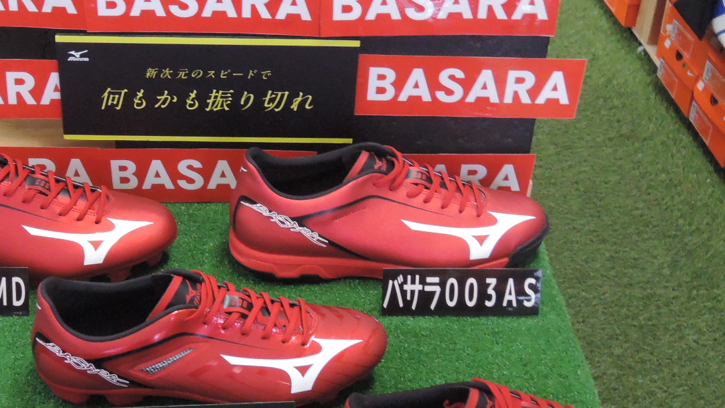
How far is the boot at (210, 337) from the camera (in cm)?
80.5
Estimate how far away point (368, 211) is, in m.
0.879
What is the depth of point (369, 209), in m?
0.879
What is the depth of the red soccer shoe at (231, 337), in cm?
80.5
